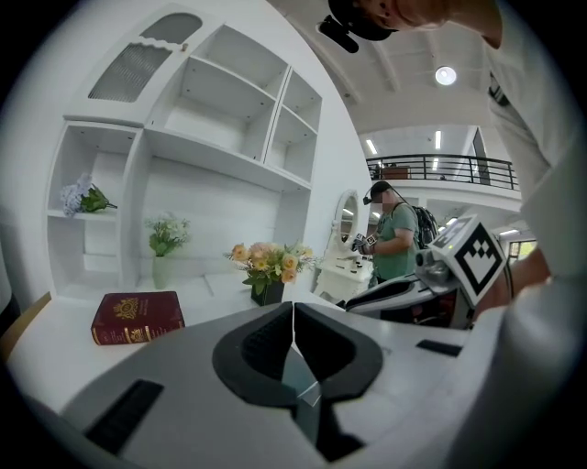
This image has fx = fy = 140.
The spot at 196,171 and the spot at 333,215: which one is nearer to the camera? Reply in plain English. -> That's the spot at 196,171.
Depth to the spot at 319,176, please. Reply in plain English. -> Roughly 1.10m from the viewpoint.
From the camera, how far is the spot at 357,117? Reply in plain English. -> Roughly 4.01m from the viewpoint.
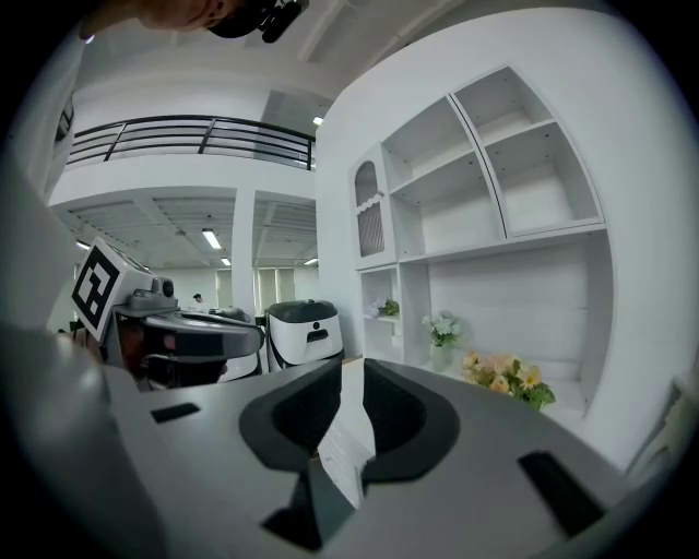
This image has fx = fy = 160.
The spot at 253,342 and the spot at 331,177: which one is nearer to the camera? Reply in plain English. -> That's the spot at 253,342.
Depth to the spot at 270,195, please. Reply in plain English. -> Roughly 1.81m from the viewpoint.
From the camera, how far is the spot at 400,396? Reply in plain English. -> Roughly 0.07m from the viewpoint.
